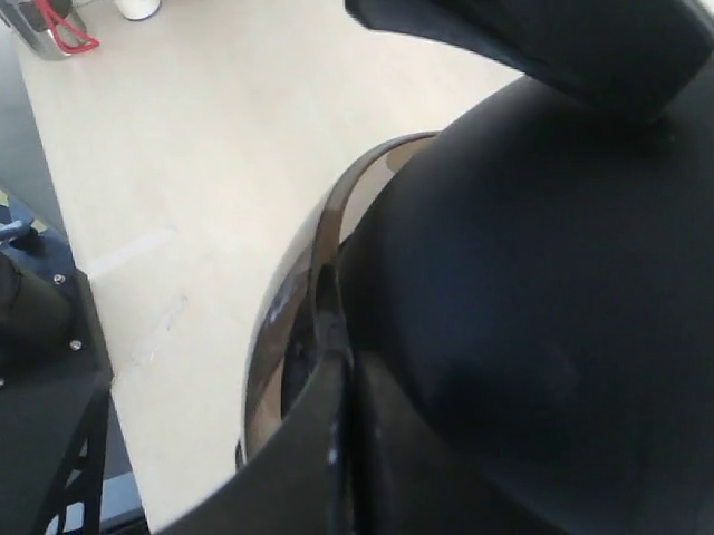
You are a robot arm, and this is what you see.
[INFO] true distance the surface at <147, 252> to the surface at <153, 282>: 34 mm
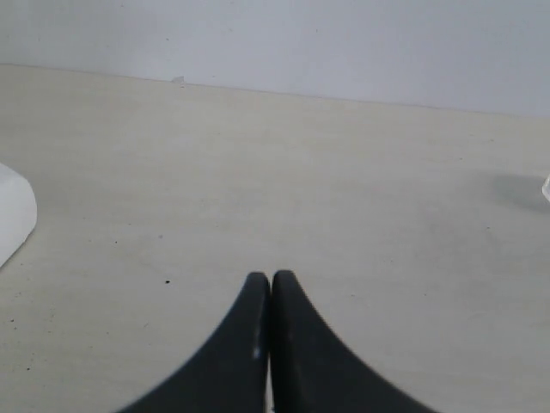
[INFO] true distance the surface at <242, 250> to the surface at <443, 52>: 435 mm
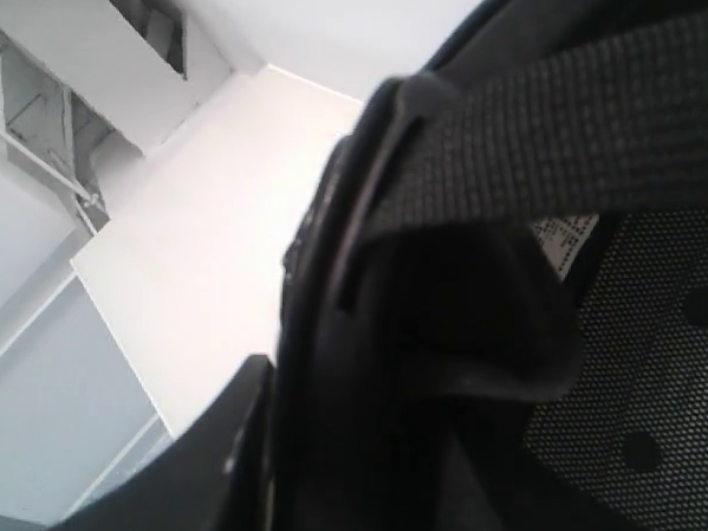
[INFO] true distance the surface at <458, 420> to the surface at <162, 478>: 43 mm
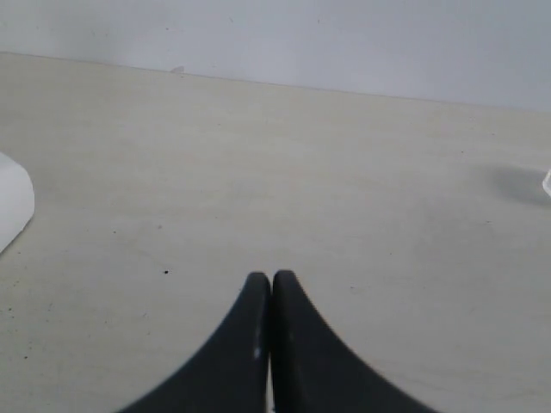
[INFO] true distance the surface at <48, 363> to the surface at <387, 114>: 510 mm
